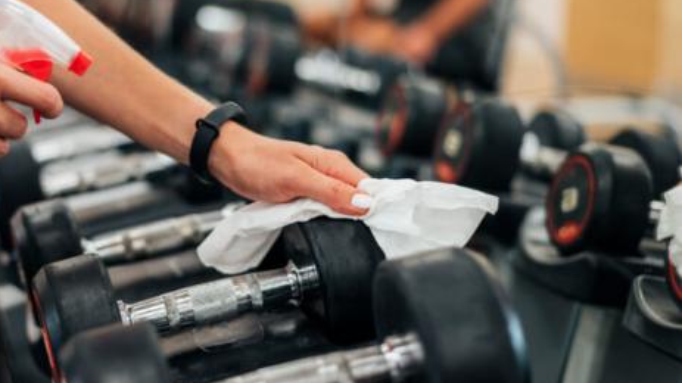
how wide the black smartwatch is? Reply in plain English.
roughly 1.8 cm
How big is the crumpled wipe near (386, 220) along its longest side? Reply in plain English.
I'd put the crumpled wipe near (386, 220) at 21.3 cm.
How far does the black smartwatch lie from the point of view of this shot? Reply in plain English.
About 108.0 cm from the camera.
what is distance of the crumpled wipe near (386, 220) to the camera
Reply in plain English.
Around 96.3 cm.
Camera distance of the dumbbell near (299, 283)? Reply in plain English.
97.1 cm.
